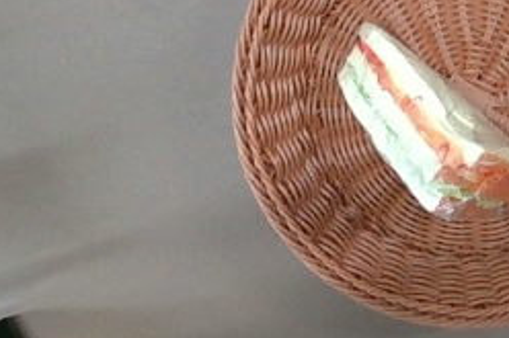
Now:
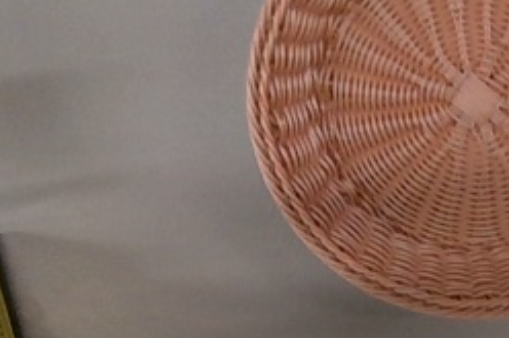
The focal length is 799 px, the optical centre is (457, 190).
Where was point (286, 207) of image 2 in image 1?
[294, 244]
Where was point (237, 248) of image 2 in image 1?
[254, 291]
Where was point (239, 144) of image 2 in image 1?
[238, 187]
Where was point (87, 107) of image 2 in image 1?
[81, 175]
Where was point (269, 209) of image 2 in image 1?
[280, 247]
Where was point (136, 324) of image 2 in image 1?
out of view
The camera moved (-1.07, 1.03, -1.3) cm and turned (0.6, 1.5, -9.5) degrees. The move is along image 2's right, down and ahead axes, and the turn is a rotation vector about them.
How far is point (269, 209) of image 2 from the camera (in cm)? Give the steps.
Match in image 1: (280, 247)
Lens distortion: small
Corrected for the turn = (280, 247) rotated by (-0.6, -1.5, 9.5) degrees = (250, 224)
Disparity in x = 250 − 269 = -19 px
Pixels from centre = 250 − 457 = -207 px
Depth = (focal length × move right − pixels from centre × move ahead) ÷ disparity = (799 × (-1.07) − (-207) × (-1.3)) ÷ (-19) = (-854.93 − 269.1) ÷ (-19) = -1124.03 ÷ (-19) = 59.2 cm
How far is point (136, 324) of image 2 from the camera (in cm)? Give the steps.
Match in image 1: out of view, so can't triangulate
Estimated depth ≈ 62.5 cm
